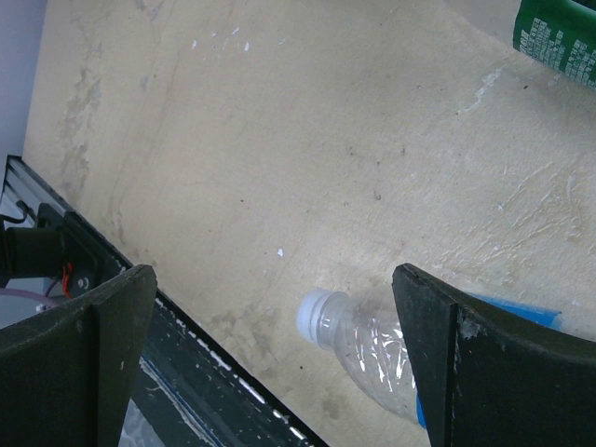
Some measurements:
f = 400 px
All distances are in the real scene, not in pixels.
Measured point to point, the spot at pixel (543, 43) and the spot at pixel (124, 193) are 15.5 inches apart.
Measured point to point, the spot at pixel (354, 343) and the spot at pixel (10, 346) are 5.8 inches apart.
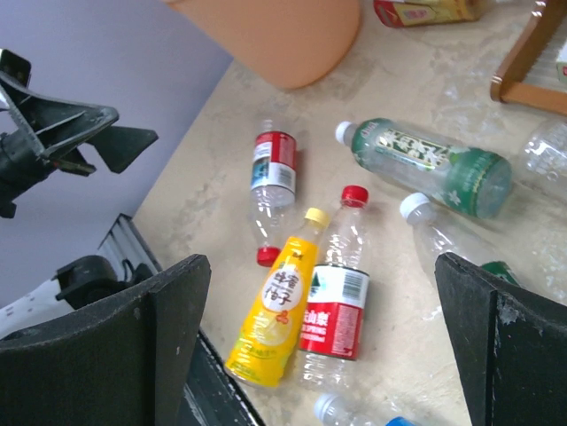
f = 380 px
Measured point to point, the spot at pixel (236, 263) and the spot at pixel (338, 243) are 9.0 inches apart.
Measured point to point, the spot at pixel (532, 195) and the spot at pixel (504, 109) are 4.3 inches apart.
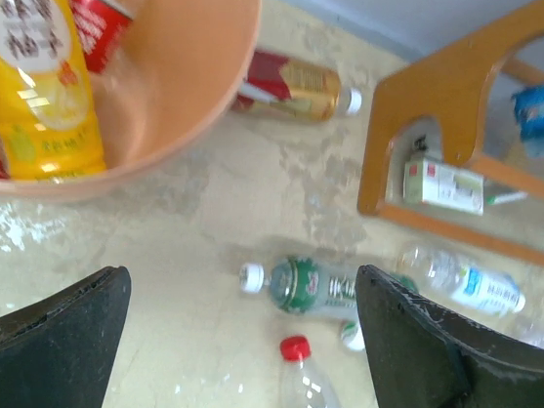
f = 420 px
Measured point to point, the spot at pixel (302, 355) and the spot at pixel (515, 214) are 17.7 inches apart.
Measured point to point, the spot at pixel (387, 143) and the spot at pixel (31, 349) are 19.7 inches apart.
